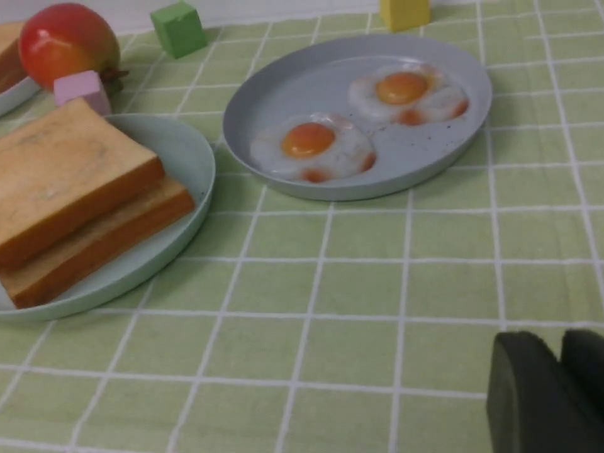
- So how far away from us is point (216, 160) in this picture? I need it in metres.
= 0.409
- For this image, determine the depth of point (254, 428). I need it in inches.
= 10.0
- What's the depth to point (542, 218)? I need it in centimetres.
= 31.4
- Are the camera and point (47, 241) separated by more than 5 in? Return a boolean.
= True
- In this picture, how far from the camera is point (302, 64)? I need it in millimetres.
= 463
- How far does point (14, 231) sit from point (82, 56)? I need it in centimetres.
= 20.2
